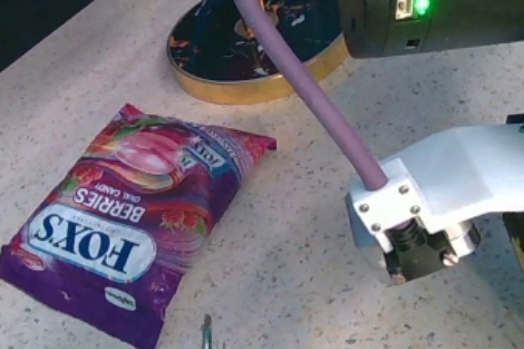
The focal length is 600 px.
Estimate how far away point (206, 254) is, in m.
0.372
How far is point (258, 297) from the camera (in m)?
0.341
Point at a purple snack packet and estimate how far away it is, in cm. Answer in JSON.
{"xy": [136, 215], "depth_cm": 37.2}
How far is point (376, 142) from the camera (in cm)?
39.3
